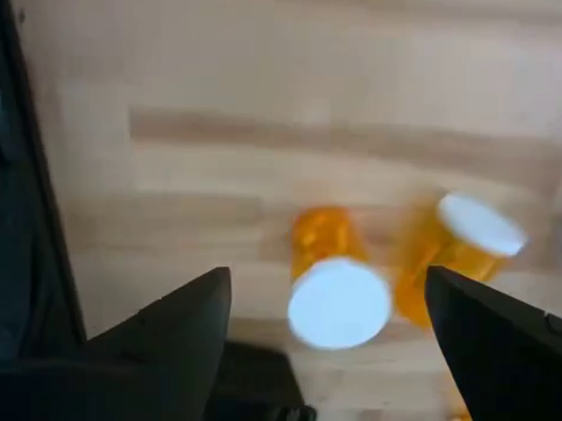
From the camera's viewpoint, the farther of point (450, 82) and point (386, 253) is point (386, 253).
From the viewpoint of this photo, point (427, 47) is 17.9 centimeters away.
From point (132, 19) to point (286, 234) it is 13.3 centimeters.
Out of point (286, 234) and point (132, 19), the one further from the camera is point (286, 234).
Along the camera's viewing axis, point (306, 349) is 26.5 centimeters out.
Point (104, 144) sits 20.0 centimeters from the camera.
